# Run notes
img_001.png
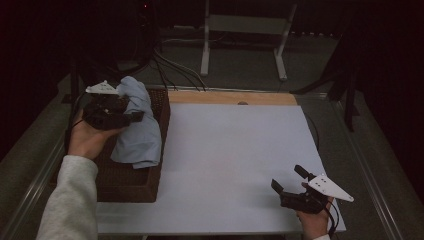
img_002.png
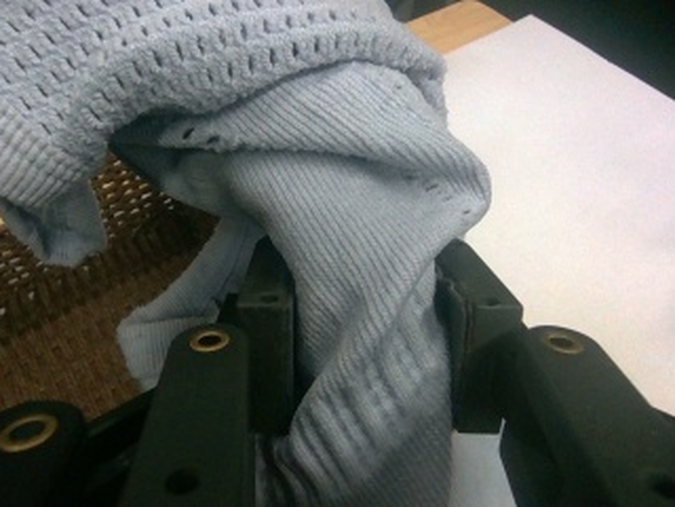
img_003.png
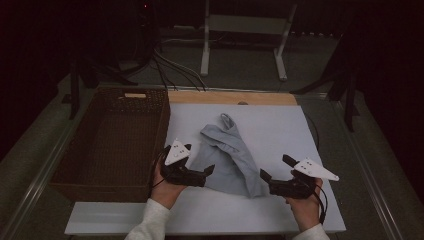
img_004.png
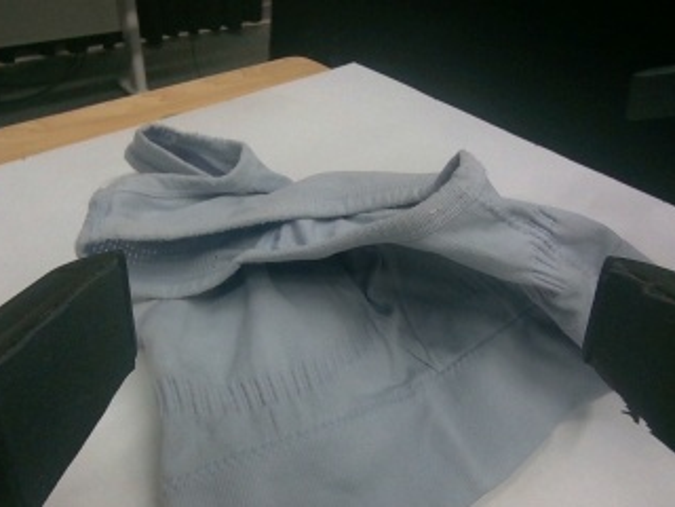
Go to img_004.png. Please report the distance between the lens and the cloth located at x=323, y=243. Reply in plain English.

Measured from the camera, the cloth located at x=323, y=243 is 8.8 inches away.

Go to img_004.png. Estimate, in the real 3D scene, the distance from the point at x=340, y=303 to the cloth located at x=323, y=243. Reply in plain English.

The 3D distance between the point at x=340, y=303 and the cloth located at x=323, y=243 comes to 2.1 inches.

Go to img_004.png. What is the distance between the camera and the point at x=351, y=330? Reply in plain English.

The distance from the camera to the point at x=351, y=330 comes out to 10.0 inches.

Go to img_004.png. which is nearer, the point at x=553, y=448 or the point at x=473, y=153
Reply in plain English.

Between the point at x=473, y=153 and the point at x=553, y=448, the nearer to the camera turns out to be the point at x=553, y=448.

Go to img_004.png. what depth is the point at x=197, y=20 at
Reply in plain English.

Along the camera's viewing axis, the point at x=197, y=20 is 87.5 inches out.

